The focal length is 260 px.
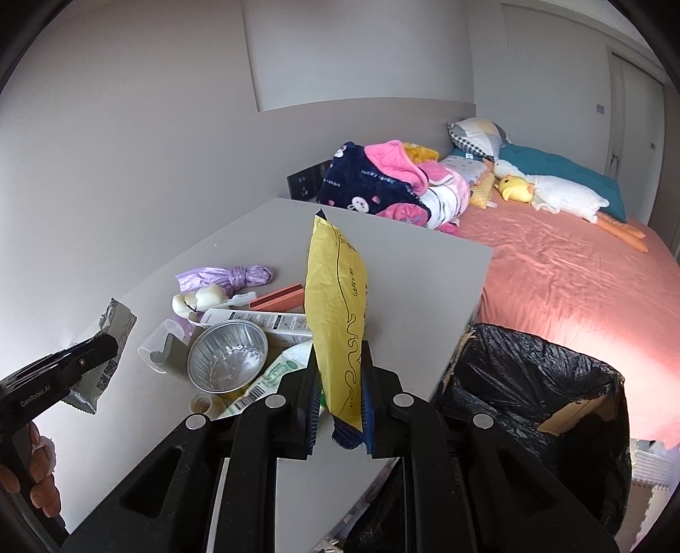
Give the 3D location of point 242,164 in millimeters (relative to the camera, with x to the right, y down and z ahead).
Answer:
(-214, -264, 493)

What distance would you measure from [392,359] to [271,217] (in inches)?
15.63

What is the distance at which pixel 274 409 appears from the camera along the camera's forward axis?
73mm

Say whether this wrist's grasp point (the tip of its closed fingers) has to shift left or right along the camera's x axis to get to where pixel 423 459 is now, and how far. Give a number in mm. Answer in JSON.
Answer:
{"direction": "right", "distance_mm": 20}

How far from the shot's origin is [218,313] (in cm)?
26.7

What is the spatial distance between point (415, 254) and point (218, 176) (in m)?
0.412

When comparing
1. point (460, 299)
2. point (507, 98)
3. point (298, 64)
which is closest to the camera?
point (460, 299)

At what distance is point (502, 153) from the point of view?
4.425 ft

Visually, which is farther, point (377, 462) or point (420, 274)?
point (420, 274)

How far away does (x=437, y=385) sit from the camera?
8.26 inches

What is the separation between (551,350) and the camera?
0.973 ft

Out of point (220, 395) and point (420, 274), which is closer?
point (220, 395)

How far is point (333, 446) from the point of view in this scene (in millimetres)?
179

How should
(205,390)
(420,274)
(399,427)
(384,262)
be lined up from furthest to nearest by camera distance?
(384,262) > (420,274) > (205,390) > (399,427)

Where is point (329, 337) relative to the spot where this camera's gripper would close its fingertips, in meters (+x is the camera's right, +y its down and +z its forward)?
(-0.006, -0.016, -0.027)

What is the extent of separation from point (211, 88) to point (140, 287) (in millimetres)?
407

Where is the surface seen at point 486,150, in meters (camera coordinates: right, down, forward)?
(0.956, -0.890, 1.350)

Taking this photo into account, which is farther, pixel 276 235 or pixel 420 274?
pixel 276 235

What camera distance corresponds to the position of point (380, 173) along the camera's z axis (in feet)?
1.883

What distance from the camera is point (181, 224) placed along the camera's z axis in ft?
1.421

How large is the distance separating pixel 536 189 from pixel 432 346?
4.573 feet

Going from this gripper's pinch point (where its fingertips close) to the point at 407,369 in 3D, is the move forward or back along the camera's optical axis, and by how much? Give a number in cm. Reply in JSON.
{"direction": "forward", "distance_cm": 9.6}

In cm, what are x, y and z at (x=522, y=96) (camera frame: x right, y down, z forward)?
(176.0, -184.0, 154.4)

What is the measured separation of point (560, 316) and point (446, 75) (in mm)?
1607

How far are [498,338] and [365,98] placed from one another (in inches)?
32.29

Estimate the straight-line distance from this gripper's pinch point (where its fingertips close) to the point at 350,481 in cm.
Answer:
11.2

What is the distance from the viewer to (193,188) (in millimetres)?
426
